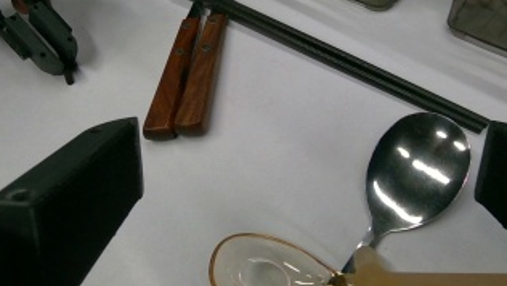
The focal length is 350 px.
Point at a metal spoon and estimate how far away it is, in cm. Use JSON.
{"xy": [417, 171], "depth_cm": 13.8}
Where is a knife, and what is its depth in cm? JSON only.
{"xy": [193, 114], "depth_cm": 17.5}
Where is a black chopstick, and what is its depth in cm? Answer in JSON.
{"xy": [263, 24], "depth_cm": 22.5}
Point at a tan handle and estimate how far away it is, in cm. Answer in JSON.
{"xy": [158, 126], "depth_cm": 17.4}
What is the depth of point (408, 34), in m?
0.210
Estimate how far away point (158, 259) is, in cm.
14.1
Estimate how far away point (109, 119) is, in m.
0.199
